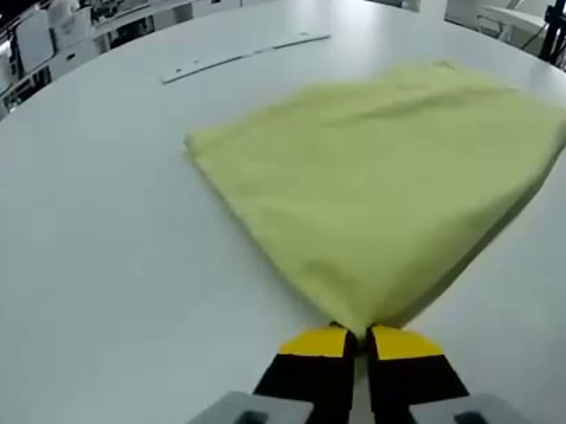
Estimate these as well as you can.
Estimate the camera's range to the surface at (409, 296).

~12.6 centimeters

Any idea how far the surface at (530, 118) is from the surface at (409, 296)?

~26.2 centimeters

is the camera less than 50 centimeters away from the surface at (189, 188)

yes

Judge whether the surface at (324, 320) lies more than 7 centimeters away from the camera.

yes

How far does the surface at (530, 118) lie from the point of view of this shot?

~21.9 centimeters

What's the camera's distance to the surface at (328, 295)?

~13.1 centimeters

